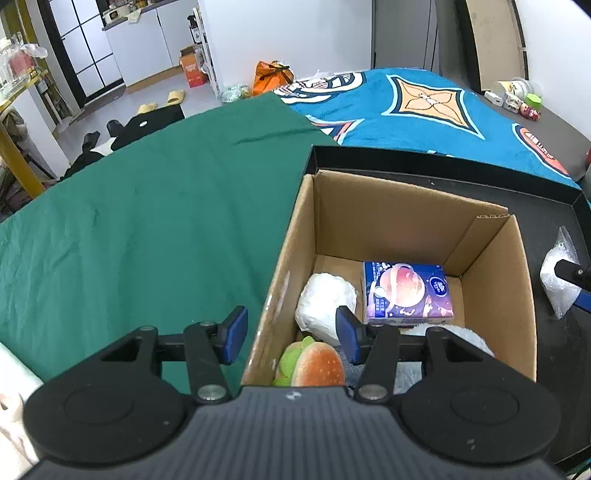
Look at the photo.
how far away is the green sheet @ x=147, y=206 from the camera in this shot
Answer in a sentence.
The distance between the lens and the green sheet @ x=147, y=206 is 319 millimetres.
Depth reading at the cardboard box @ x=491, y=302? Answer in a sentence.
From the lens, the cardboard box @ x=491, y=302 is about 144 millimetres away.
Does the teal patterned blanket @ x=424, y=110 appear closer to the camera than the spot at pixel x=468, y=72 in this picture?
yes
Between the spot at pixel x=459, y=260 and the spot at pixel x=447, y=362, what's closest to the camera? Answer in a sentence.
Comparing the spot at pixel x=459, y=260 with the spot at pixel x=447, y=362, the nearer to the camera is the spot at pixel x=447, y=362.
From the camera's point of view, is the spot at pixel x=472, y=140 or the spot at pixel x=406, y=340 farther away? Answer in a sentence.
Depth comparison of the spot at pixel x=406, y=340 and the spot at pixel x=472, y=140: the farther is the spot at pixel x=472, y=140.
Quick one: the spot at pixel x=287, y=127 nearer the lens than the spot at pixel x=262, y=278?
no
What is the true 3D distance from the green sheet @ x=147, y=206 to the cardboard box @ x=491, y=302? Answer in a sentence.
Measured in 3D, the distance from the green sheet @ x=147, y=206 to the cardboard box @ x=491, y=302 is 374 millimetres.
